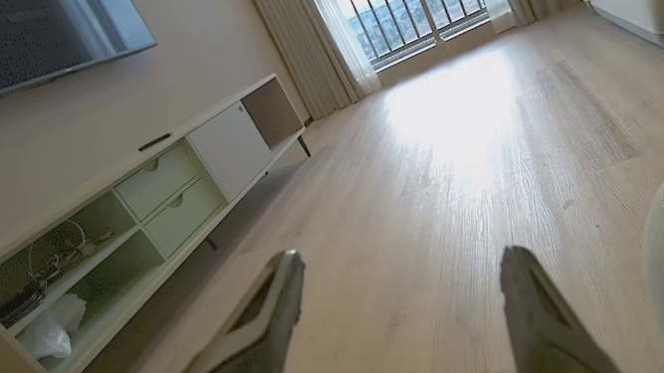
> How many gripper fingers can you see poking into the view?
Two fingers
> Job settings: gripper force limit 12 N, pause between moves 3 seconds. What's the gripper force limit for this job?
The gripper force limit is 12 N.
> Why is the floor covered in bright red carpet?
It isn't carpeted in red; the floor is pale and wood-look.
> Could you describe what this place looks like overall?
It's a room with a pale wood-look floor, seen at a tilt, with a low cabinet along the left wall and a screen mounted above it. Daylight comes in through a glazed opening with curtains and a railing outside, leaving a bright patch on the floor. Two gripper fingers reach in from the bottom of the view.
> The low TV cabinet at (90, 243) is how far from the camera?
The camera is 155 cm from the low TV cabinet at (90, 243).
